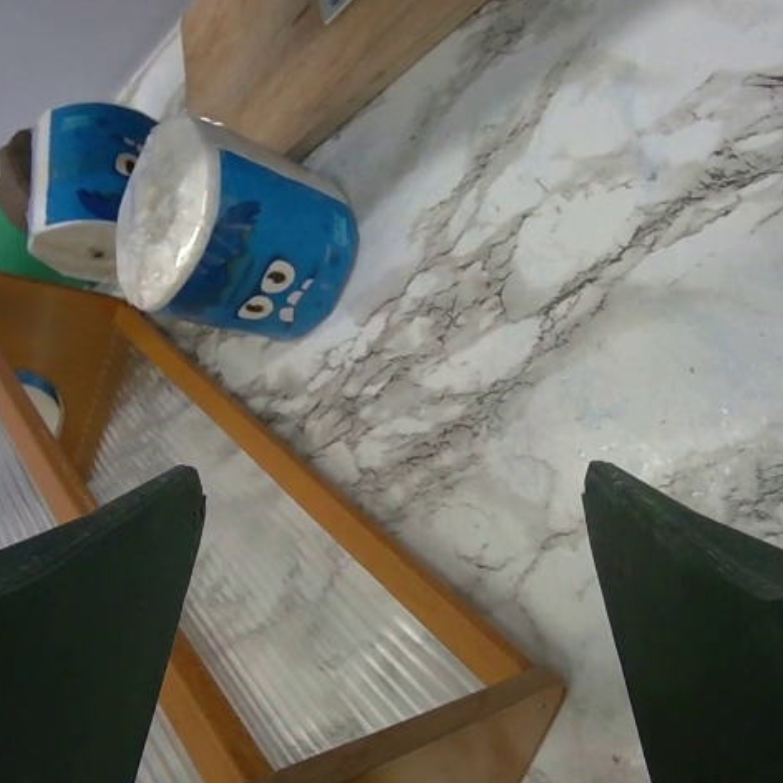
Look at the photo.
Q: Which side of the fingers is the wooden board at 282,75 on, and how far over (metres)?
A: 0.086 m left, roughly.
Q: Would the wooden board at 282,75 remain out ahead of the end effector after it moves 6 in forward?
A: yes
